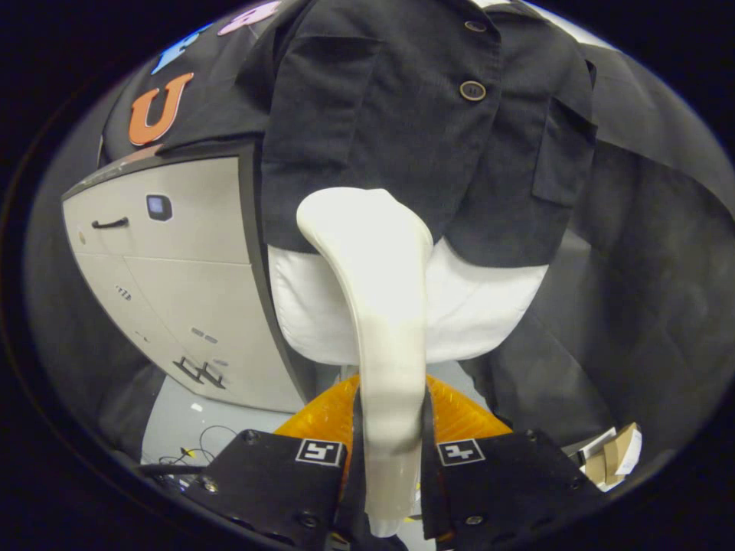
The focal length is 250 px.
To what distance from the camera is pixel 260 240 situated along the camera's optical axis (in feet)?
0.829

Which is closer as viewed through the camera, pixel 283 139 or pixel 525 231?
pixel 283 139

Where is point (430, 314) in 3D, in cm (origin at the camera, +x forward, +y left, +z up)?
(26.5, -7.0, -5.0)

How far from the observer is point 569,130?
0.149m

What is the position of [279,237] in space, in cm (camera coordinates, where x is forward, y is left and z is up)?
(19.9, 7.6, 3.7)

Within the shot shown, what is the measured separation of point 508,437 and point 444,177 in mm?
207

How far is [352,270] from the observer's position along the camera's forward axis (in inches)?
4.75

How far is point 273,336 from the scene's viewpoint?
15.08 inches

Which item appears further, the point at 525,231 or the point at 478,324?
the point at 478,324

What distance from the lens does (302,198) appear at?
18.2 cm

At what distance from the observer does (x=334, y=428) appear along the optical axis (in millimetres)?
81

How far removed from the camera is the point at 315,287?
231mm

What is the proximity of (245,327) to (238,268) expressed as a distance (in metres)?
0.147

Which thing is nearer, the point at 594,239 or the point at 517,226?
the point at 517,226

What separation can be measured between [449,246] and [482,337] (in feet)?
0.547

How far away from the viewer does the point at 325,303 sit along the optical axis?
0.242 meters

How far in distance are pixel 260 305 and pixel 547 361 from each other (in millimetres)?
991

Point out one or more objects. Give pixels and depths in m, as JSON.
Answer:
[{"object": "dark jacket", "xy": [420, 130], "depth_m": 0.164}, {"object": "garment steamer", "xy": [378, 307], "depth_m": 0.114}]
